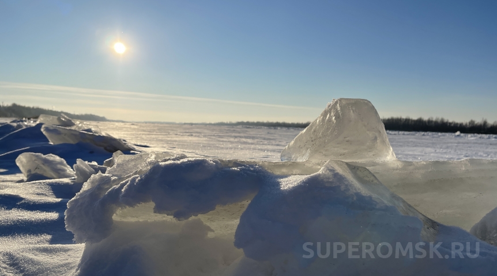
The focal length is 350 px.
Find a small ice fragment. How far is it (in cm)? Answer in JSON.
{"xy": [43, 167], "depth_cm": 175.8}
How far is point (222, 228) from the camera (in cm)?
81.3
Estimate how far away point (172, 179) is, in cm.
71.9
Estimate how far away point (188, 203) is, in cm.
69.6
